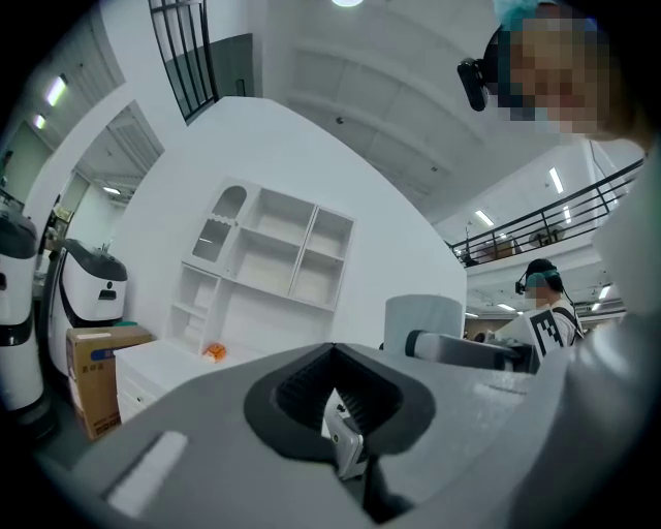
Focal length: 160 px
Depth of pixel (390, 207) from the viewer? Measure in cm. About 147.7 centimetres
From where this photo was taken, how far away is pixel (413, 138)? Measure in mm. About 2968 millimetres
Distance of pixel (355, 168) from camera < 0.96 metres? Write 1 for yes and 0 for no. 0
